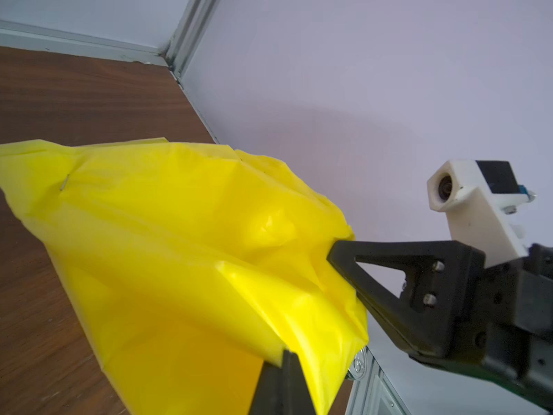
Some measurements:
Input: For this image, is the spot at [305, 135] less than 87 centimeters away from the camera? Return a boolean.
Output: True
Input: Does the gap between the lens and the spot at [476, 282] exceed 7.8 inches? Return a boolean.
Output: False
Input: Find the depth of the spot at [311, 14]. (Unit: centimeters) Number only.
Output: 34.5
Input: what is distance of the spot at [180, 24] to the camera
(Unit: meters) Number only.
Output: 0.428
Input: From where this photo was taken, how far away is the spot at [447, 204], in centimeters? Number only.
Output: 18.1
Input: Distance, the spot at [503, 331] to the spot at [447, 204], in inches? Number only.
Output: 3.8
